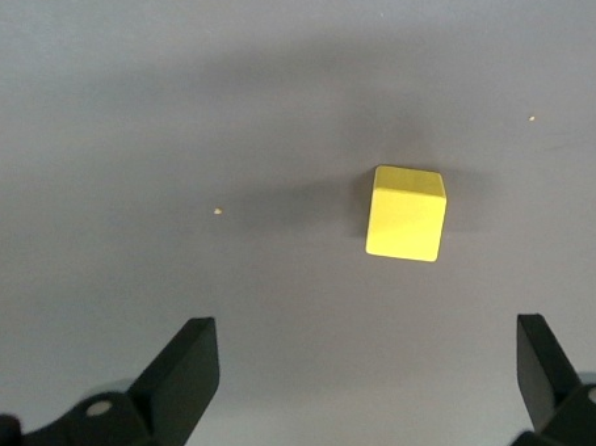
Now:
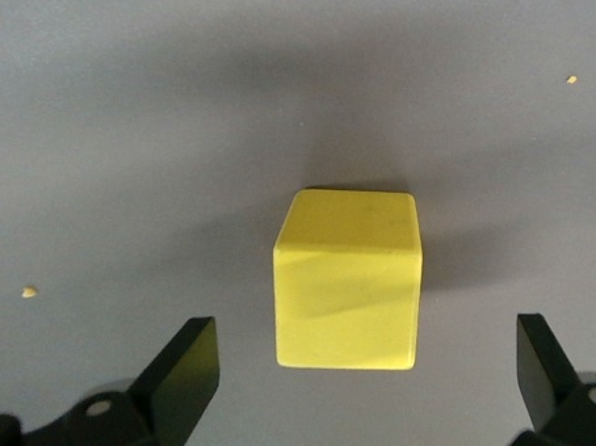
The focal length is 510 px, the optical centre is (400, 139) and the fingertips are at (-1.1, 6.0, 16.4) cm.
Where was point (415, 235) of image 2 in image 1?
[443, 193]
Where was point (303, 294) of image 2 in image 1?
[384, 215]
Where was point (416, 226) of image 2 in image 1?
[443, 190]
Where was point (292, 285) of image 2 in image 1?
[379, 209]
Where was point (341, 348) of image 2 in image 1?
[399, 246]
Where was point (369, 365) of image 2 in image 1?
[412, 257]
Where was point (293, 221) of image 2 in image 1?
[379, 177]
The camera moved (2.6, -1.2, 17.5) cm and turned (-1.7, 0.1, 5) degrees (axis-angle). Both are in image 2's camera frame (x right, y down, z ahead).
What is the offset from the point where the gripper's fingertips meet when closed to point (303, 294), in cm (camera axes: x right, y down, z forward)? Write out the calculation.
Same point in image 1: (384, 215)
Lens distortion: small
Corrected for the turn = (384, 215) rotated by (1.7, -0.1, -5) degrees = (389, 201)
Disparity in y = 201 - 294 = -93 px
Pixels from centre = 201 - 139 = 62 px
Depth = (focal length * move down - pixels from centre * move ahead) / disparity = (510 * (-1.2) - 62 * 17.5) / (-93) = (-612 - 1085) / (-93) = -1697 / (-93) = 18.2 cm
Right of the camera = (x - centre x) * depth / focal length = (303 - 400) * 18.2 / 510 = -3.5 cm
Down from the camera = (y - centre y) * depth / focal length = (294 - 139) * 18.2 / 510 = 5.5 cm
From the fingertips = (right, down, depth) - fingertips = (-3.5, 5.5, 18.2) - (-1.1, 6.0, 16.4) = (-2.4, -0.5, 1.8) cm
Would the fingertips close on that exact spot? no
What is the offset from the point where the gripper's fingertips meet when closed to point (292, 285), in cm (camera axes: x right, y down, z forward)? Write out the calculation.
Same point in image 1: (379, 209)
Lens distortion: small
Corrected for the turn = (379, 209) rotated by (1.7, -0.1, -5) degrees = (384, 195)
Disparity in x = 384 - 292 = 92 px
Pixels from centre = 384 - 400 = -16 px
Depth = (focal length * move right - pixels from centre * move ahead) / disparity = (510 * 2.6 - (-16) * 17.5) / 92 = (1326 - (-280)) / 92 = 1606 / 92 = 17.5 cm
Right of the camera = (x - centre x) * depth / focal length = (292 - 400) * 17.5 / 510 = -3.7 cm
Down from the camera = (y - centre y) * depth / focal length = (285 - 139) * 17.5 / 510 = 5.0 cm
From the fingertips = (right, down, depth) - fingertips = (-3.7, 5.0, 17.5) - (-1.1, 6.0, 16.4) = (-2.6, -1.0, 1.1) cm
Would the fingertips close on that exact spot? maybe
